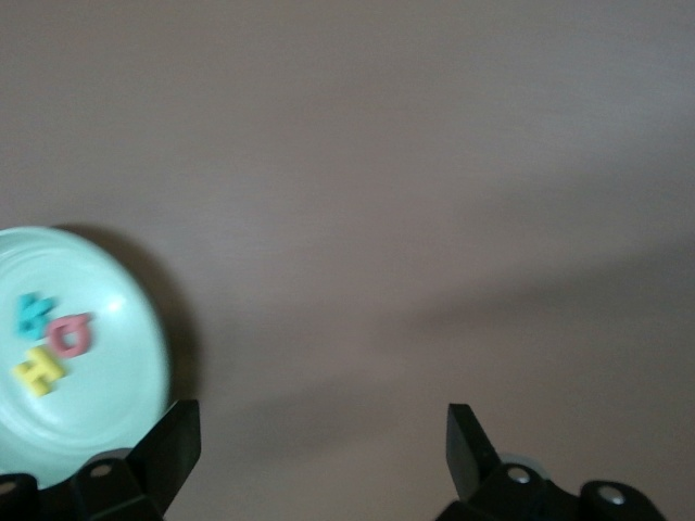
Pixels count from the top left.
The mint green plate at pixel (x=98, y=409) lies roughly 24.8 cm from the fingertips.
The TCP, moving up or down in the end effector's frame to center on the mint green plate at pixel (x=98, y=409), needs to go 6.3 cm down.
